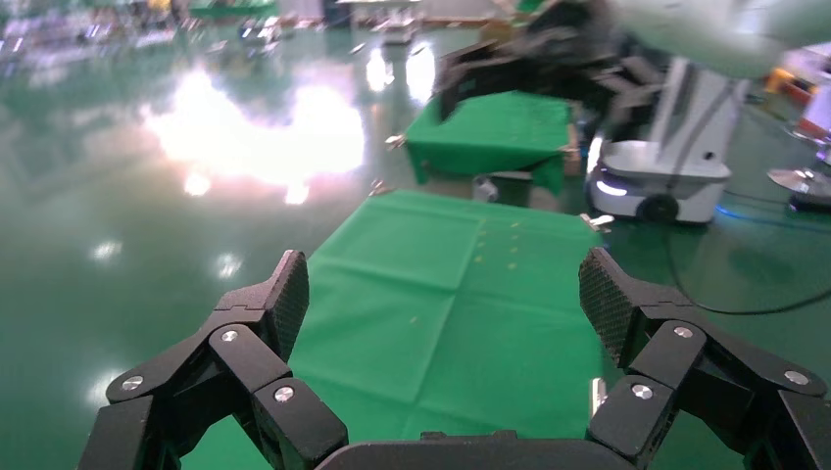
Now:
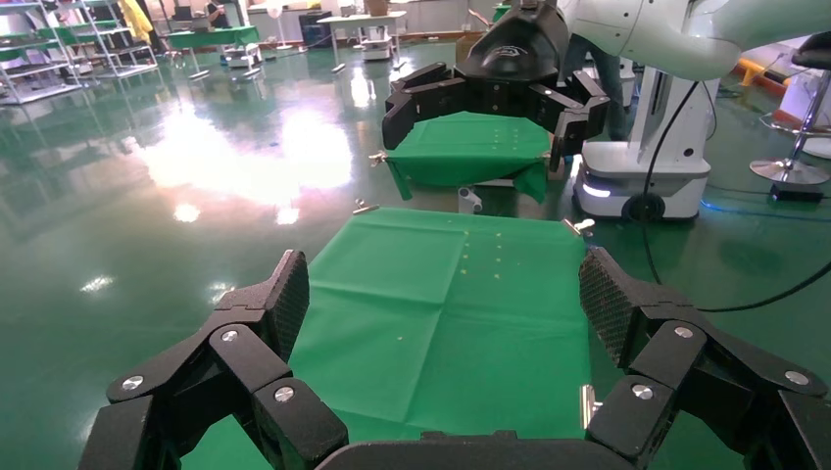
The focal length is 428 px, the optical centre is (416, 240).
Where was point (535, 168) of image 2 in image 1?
[554, 162]
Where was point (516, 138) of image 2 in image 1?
[536, 130]
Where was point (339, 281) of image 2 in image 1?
[353, 260]
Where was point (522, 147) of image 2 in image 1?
[541, 139]
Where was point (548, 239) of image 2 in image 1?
[564, 232]
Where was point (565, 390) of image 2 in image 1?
[576, 381]
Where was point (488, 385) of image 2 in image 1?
[499, 372]
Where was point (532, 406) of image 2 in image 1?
[543, 396]
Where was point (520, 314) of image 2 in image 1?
[534, 305]
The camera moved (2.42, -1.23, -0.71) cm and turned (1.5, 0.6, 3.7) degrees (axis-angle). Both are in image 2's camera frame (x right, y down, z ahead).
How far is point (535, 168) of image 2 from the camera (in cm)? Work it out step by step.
Match in image 1: (554, 162)
Lens distortion: small
Without the rotation = (554, 162) rotated by (-1.5, -0.6, -3.7) degrees = (544, 165)
Parallax in x = 544 - 535 = 9 px, too small to triangulate
Depth by eye: about 156.9 cm
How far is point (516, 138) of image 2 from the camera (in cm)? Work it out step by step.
Match in image 1: (536, 130)
Lens distortion: small
Without the rotation = (536, 130) rotated by (-1.5, -0.6, -3.7) degrees = (524, 135)
Parallax in x = 524 - 516 = 8 px, too small to triangulate
Depth by eye: about 169.8 cm
